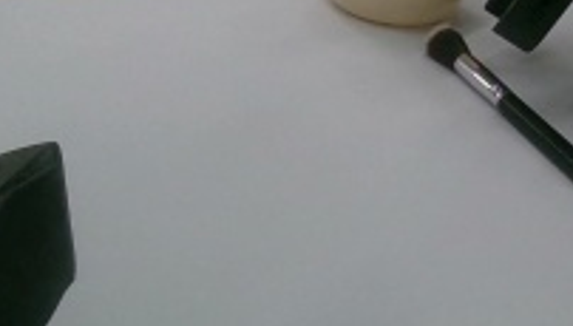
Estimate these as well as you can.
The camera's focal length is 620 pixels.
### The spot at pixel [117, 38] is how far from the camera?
The camera is 381mm from the spot at pixel [117, 38].

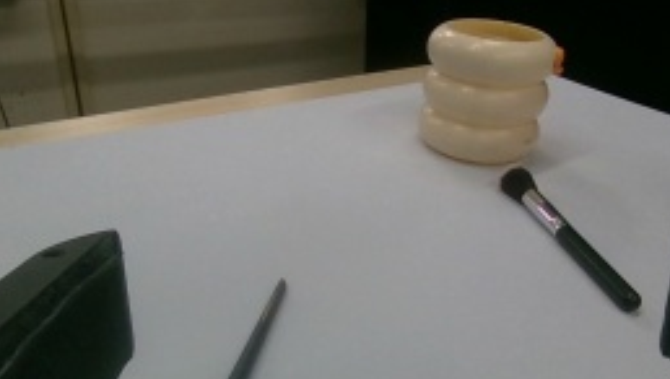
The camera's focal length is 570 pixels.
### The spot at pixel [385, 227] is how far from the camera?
The camera is 367mm from the spot at pixel [385, 227].

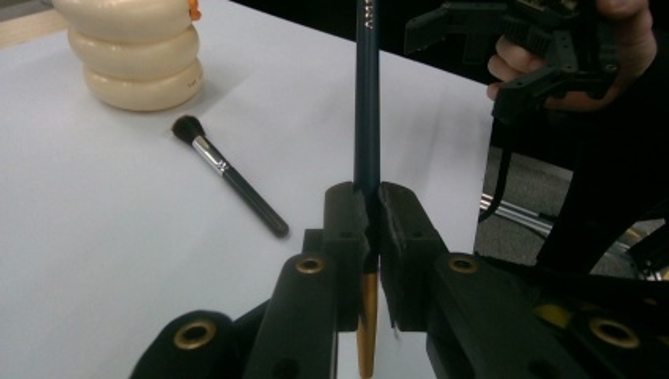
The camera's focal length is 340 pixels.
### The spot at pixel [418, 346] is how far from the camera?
The camera is 208mm from the spot at pixel [418, 346].

